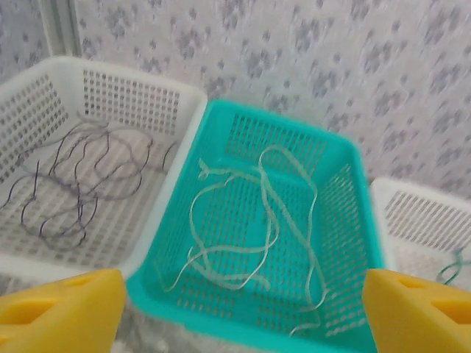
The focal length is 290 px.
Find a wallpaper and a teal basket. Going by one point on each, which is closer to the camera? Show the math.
Wallpaper: at (23, 45), depth: about 40.5 cm
Teal basket: at (252, 315), depth: about 35.4 cm
Depths: 35.4 < 40.5
Answer: teal basket
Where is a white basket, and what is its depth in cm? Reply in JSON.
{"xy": [41, 101], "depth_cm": 43.7}
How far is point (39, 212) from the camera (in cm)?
37.6
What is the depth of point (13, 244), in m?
0.342
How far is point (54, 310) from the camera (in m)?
0.066
